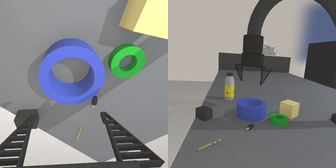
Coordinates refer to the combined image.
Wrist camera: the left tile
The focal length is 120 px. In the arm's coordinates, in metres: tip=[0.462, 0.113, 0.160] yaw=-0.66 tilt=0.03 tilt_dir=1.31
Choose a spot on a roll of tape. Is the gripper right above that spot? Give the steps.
Roll of tape: at (77, 88)
Spot straight below the gripper: (66, 69)
Offset right in the picture ~ 0.020 m
Offset up in the picture ~ -0.031 m
Picture right, in the arm's axes = (cos(yaw), sin(yaw)) = (cos(-0.66), sin(-0.66)) = (0.790, -0.613)
Picture up, in the arm's axes = (-sin(yaw), cos(yaw)) = (0.613, 0.790)
Move = offset right * picture right + offset up * picture up = 0.020 * (0.790, -0.613) + (-0.031) * (0.613, 0.790) = (-0.003, -0.037) m
Target = tip + move = (0.462, 0.113) + (-0.003, -0.037) = (0.459, 0.076) m
Distance to move = sqrt((-0.003)**2 + (-0.037)**2) = 0.037 m
Lined up (within 0.02 m)? 0.037 >= 0.02, so no
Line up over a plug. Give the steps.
Plug: at (94, 101)
Spot straight below the gripper: (66, 69)
Offset right in the picture ~ 0.060 m
Offset up in the picture ~ -0.076 m
Picture right, in the arm's axes = (cos(yaw), sin(yaw)) = (cos(-0.66), sin(-0.66)) = (0.790, -0.613)
Picture up, in the arm's axes = (-sin(yaw), cos(yaw)) = (0.613, 0.790)
Move = offset right * picture right + offset up * picture up = 0.060 * (0.790, -0.613) + (-0.076) * (0.613, 0.790) = (0.001, -0.097) m
Target = tip + move = (0.462, 0.113) + (0.001, -0.097) = (0.463, 0.016) m
Distance to move = sqrt(0.001**2 + (-0.097)**2) = 0.097 m
Lined up before the move (within 0.02 m)? 0.097 >= 0.02, so no
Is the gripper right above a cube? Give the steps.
Cube: at (152, 16)
Spot straight below the gripper: (66, 69)
Offset right in the picture ~ 0.109 m
Offset up in the picture ~ 0.092 m
Picture right, in the arm's axes = (cos(yaw), sin(yaw)) = (cos(-0.66), sin(-0.66)) = (0.790, -0.613)
Picture up, in the arm's axes = (-sin(yaw), cos(yaw)) = (0.613, 0.790)
Move = offset right * picture right + offset up * picture up = 0.109 * (0.790, -0.613) + 0.092 * (0.613, 0.790) = (0.143, 0.006) m
Target = tip + move = (0.462, 0.113) + (0.143, 0.006) = (0.605, 0.119) m
Distance to move = sqrt(0.143**2 + 0.006**2) = 0.143 m
Lined up (within 0.02 m)? 0.143 >= 0.02, so no
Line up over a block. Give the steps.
Block: at (24, 115)
Spot straight below the gripper: (66, 69)
Offset right in the picture ~ -0.101 m
Offset up in the picture ~ -0.104 m
Picture right, in the arm's axes = (cos(yaw), sin(yaw)) = (cos(-0.66), sin(-0.66)) = (0.790, -0.613)
Picture up, in the arm's axes = (-sin(yaw), cos(yaw)) = (0.613, 0.790)
Move = offset right * picture right + offset up * picture up = -0.101 * (0.790, -0.613) + (-0.104) * (0.613, 0.790) = (-0.144, -0.020) m
Target = tip + move = (0.462, 0.113) + (-0.144, -0.020) = (0.318, 0.093) m
Distance to move = sqrt((-0.144)**2 + (-0.020)**2) = 0.145 m
Lined up before the move (within 0.02 m)? 0.145 >= 0.02, so no
